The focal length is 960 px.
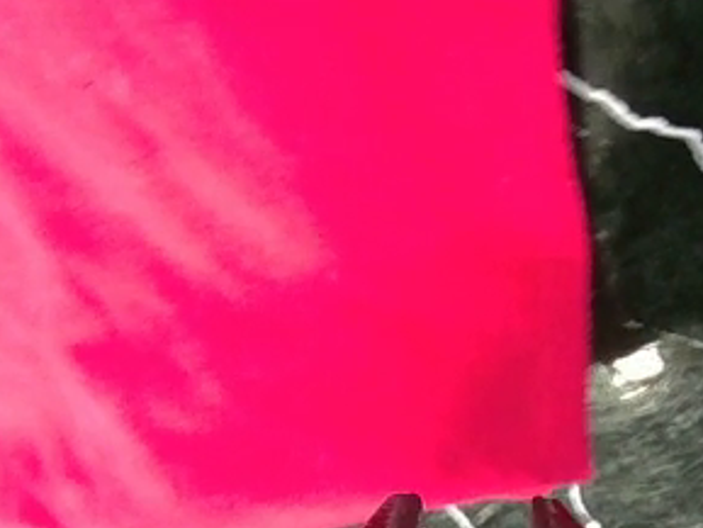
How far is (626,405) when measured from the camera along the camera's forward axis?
0.159m

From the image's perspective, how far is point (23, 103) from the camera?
0.577 feet

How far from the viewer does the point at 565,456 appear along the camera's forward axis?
0.164m

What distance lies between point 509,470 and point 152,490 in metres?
0.070

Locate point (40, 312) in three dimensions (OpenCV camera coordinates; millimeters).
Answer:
(-60, 10, 196)

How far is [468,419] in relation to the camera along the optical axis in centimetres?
16.5

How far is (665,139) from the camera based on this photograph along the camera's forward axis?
136 millimetres

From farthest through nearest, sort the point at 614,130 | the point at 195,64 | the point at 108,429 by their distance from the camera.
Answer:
the point at 108,429
the point at 195,64
the point at 614,130

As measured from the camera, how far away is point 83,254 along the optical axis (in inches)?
7.33

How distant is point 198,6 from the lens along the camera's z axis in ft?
0.506

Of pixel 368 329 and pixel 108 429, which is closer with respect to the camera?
pixel 368 329

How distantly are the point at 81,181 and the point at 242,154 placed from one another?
0.110ft

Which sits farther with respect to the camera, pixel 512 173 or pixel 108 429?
pixel 108 429

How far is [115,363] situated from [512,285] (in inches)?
3.17

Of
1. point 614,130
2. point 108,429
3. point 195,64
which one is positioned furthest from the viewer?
point 108,429

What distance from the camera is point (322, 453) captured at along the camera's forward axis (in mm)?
175

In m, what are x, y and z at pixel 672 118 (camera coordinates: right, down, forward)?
(0.046, -0.021, 0.134)

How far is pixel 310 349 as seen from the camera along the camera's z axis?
17.4cm

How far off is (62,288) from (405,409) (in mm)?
71

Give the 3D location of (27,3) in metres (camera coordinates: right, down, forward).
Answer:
(-0.051, -0.041, 0.166)

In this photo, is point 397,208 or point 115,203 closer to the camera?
point 397,208

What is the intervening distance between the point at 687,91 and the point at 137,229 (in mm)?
98
